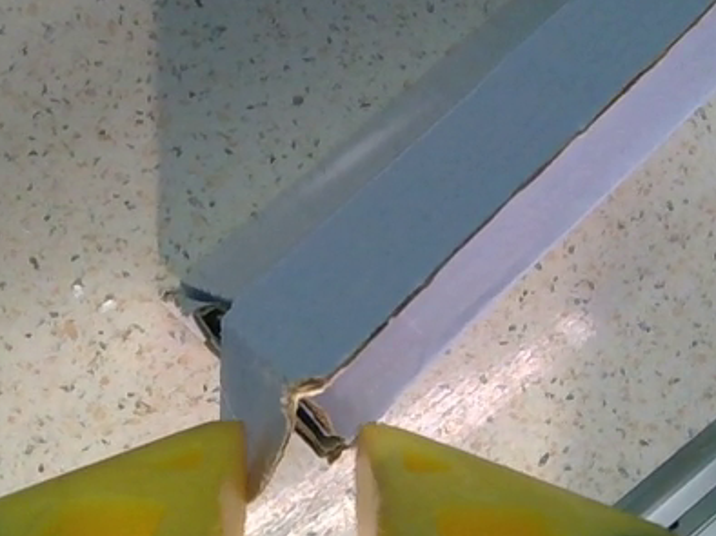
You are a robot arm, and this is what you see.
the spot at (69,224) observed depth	22 centimetres
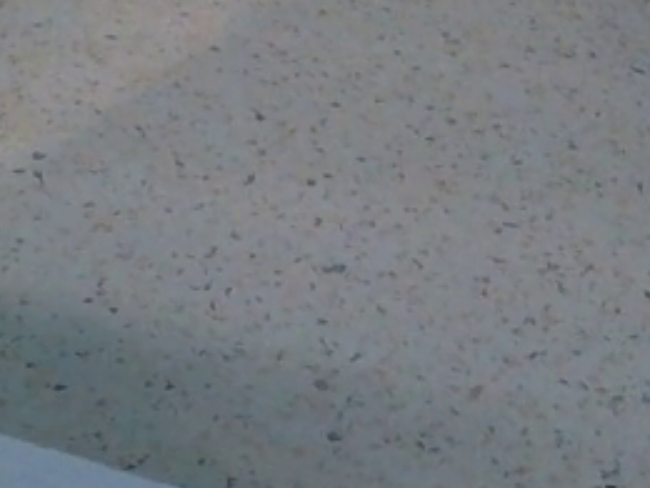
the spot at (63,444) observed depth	26 centimetres
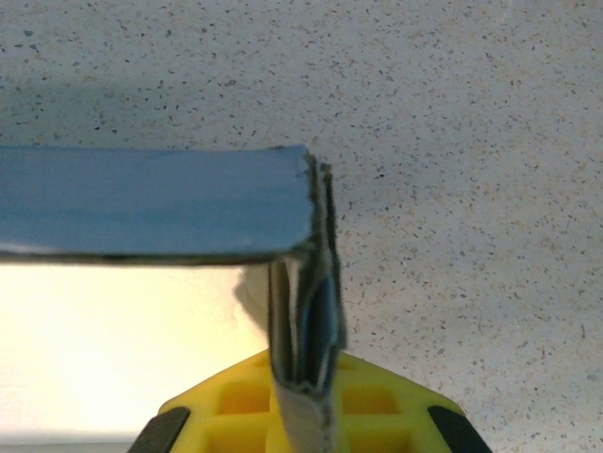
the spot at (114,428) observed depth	15 centimetres
